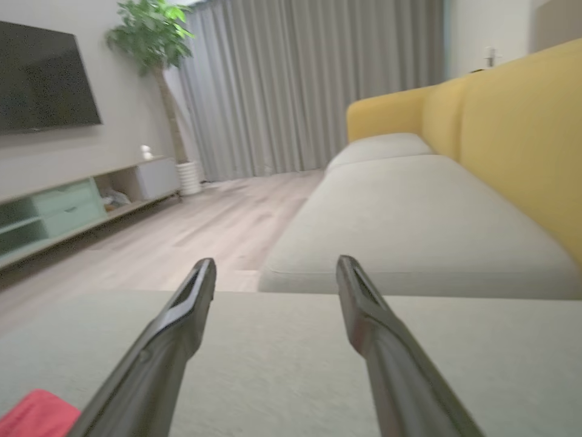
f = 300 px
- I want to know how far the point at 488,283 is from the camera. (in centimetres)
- ~48 cm
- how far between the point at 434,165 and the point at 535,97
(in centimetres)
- ~45 cm
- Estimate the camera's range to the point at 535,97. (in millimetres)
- ~701 mm
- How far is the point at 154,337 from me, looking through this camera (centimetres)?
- ~7 cm
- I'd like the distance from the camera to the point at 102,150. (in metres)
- ~2.58 m
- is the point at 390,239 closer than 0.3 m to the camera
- no
